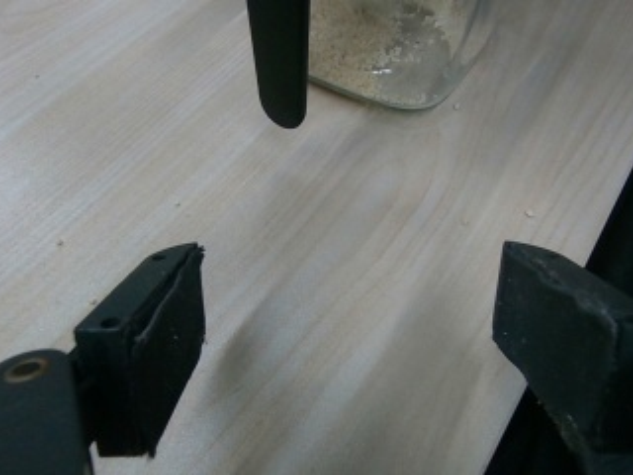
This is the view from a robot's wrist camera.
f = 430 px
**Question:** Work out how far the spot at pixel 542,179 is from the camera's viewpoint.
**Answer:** approx. 141 mm

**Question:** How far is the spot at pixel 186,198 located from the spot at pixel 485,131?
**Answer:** approx. 106 mm

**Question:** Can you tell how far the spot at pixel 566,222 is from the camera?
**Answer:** approx. 133 mm

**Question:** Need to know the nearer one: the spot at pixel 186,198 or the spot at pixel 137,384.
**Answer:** the spot at pixel 137,384

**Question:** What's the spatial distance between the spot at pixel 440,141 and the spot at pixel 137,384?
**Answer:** approx. 124 mm

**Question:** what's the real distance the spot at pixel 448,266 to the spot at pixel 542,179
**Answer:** approx. 47 mm

